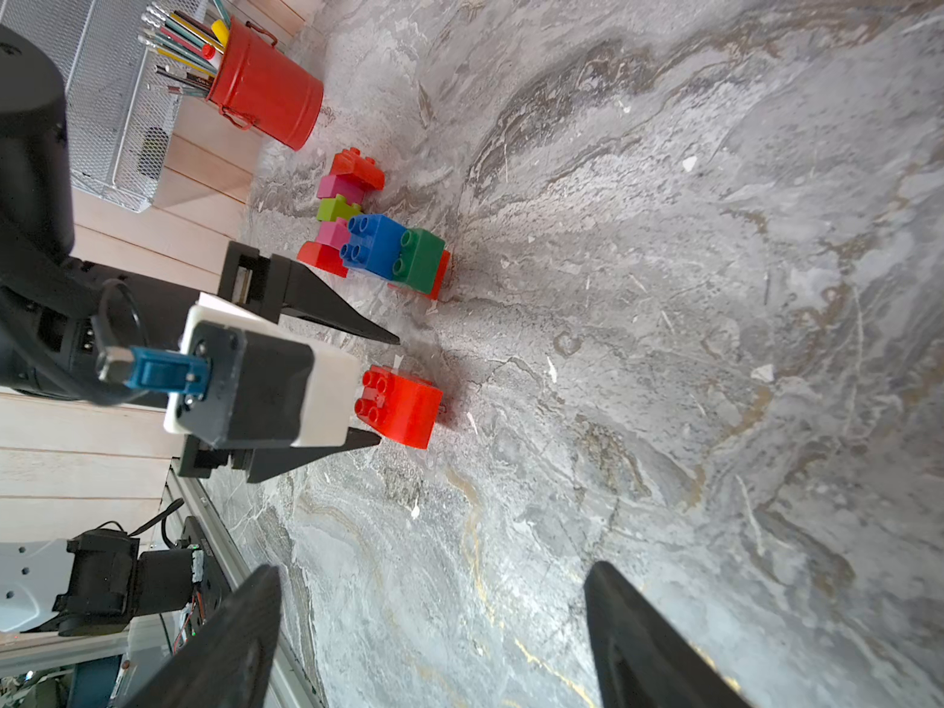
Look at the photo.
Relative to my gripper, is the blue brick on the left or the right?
left
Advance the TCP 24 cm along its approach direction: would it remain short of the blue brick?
Nope
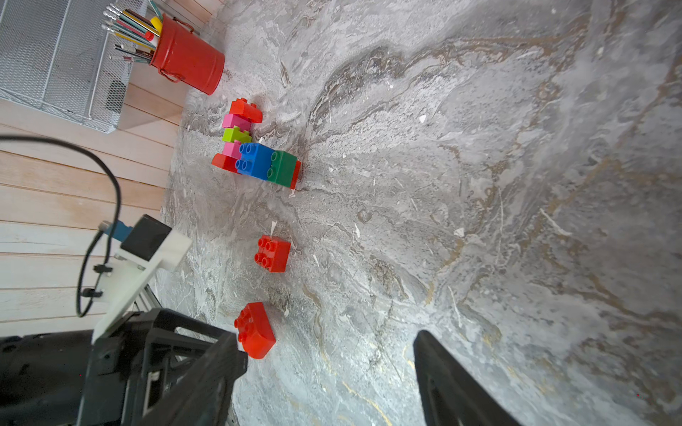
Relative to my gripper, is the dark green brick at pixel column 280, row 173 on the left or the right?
left
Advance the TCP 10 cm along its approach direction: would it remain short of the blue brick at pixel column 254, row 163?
Yep
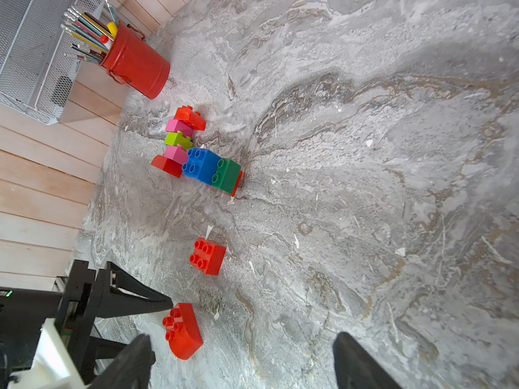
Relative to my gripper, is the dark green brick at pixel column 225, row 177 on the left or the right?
left
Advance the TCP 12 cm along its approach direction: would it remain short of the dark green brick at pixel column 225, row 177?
Yep
